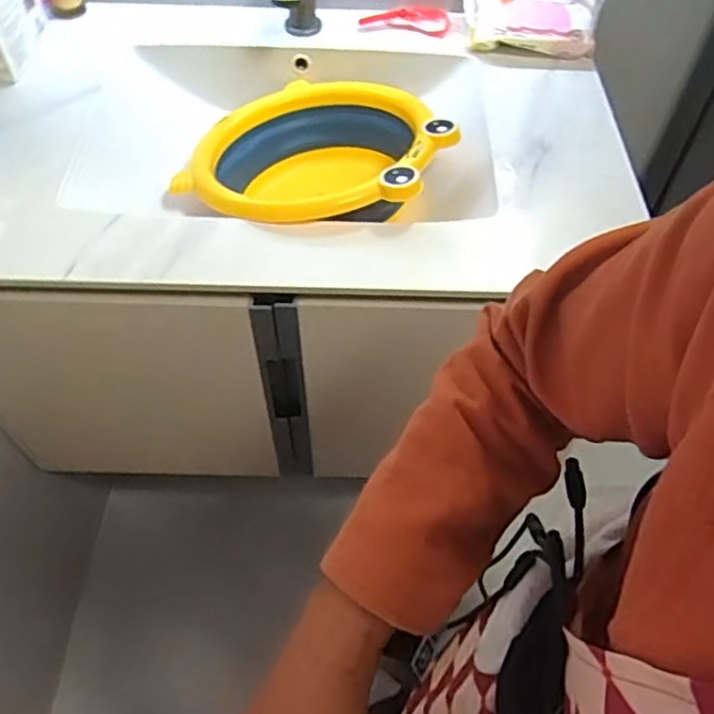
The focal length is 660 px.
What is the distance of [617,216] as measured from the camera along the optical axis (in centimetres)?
70.5

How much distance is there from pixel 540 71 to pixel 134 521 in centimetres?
109.3

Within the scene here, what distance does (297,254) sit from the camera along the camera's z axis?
0.659m

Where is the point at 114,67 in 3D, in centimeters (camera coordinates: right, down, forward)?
(-33.4, -40.2, 85.4)

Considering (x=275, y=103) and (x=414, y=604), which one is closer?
(x=414, y=604)

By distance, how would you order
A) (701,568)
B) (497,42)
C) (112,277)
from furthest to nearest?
(497,42)
(112,277)
(701,568)

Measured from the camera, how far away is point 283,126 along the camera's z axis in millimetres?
862

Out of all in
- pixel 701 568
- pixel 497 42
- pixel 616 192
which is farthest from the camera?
pixel 497 42

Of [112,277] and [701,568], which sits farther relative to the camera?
[112,277]

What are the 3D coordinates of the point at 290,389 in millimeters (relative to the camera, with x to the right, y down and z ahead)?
(-86, 34, 881)

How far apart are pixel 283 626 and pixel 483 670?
89.2 cm

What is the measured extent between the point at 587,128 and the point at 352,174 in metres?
0.320

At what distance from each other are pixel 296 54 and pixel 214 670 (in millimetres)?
1081

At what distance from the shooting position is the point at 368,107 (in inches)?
33.27

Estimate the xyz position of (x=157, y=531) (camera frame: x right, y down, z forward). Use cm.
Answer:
(-38.0, 31.6, 134.6)

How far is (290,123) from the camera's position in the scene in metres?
0.862

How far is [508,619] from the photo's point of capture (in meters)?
0.510

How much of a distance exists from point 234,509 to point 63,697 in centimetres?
39.5

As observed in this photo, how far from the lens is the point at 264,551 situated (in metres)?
1.370

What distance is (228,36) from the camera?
2.832 feet

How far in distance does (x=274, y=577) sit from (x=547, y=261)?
3.040 feet

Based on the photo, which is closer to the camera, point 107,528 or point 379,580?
point 379,580

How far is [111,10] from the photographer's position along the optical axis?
0.903 meters
